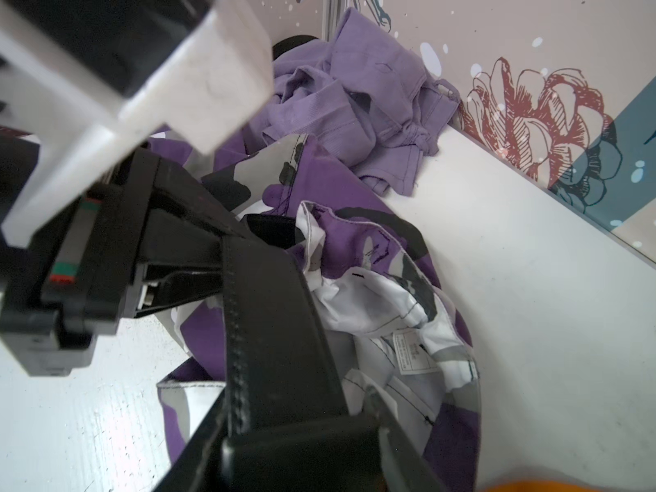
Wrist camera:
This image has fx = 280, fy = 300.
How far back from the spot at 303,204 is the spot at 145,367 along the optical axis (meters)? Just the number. 0.042
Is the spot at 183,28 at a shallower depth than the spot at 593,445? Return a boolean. true
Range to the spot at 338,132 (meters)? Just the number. 0.345
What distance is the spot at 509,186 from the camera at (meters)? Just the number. 0.419
